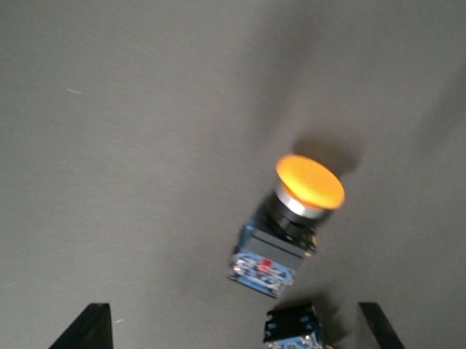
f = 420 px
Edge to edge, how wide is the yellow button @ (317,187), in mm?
40 millimetres
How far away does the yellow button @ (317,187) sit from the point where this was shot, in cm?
22.1 centimetres
